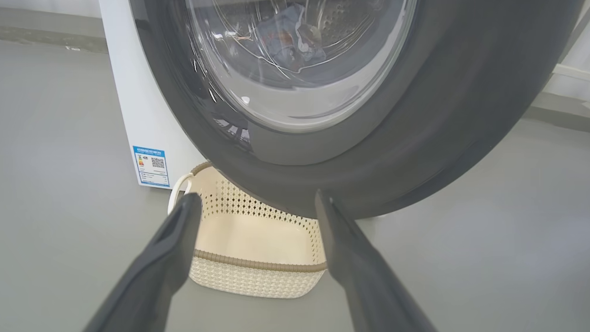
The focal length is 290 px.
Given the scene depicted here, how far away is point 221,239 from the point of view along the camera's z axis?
0.57m

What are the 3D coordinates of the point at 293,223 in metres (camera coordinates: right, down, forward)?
(-0.004, 0.122, 0.621)

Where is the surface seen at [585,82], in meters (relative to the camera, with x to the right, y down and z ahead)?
(1.307, -0.378, 1.331)

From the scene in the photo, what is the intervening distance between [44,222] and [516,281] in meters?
0.95

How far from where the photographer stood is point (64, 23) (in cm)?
93.8

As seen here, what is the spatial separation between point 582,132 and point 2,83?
87.99 inches

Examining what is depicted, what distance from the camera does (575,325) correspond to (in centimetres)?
58.2

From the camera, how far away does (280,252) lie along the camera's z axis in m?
0.57

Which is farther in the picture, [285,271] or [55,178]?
[55,178]

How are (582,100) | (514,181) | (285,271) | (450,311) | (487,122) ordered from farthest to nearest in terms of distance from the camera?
(582,100) > (514,181) > (450,311) > (285,271) > (487,122)

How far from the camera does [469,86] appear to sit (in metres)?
0.21

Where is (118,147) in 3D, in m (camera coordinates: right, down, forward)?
(-0.441, -0.044, 0.679)

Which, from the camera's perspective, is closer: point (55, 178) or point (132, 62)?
point (132, 62)

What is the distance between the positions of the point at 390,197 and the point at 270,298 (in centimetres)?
32.8

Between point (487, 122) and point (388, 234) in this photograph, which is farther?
point (388, 234)

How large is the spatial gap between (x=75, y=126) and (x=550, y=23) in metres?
0.90

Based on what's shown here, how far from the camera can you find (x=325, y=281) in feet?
1.78

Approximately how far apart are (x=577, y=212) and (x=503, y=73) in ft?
3.15

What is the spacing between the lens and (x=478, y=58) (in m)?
0.20

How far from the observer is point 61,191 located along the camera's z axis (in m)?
0.56

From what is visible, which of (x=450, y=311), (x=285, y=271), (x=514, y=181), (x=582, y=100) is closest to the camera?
(x=285, y=271)

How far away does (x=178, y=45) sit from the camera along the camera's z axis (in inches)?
13.98

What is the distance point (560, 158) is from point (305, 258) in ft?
3.56
